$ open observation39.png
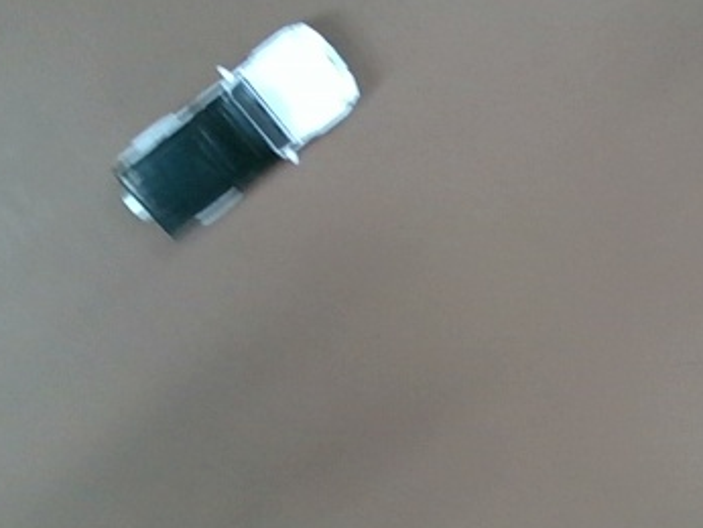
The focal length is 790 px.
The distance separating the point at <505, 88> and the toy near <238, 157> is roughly fifteen centimetres.
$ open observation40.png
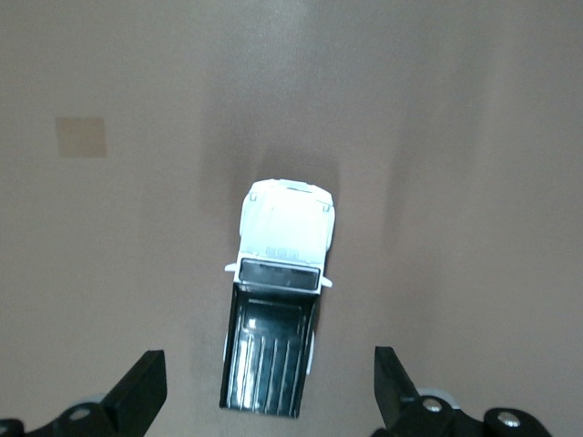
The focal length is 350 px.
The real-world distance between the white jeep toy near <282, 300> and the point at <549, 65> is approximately twenty centimetres.
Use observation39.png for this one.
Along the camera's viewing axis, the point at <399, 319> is forty-eight centimetres out.
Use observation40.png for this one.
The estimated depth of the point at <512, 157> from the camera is twenty-one centimetres.
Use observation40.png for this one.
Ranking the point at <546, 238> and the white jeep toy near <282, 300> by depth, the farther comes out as the point at <546, 238>.
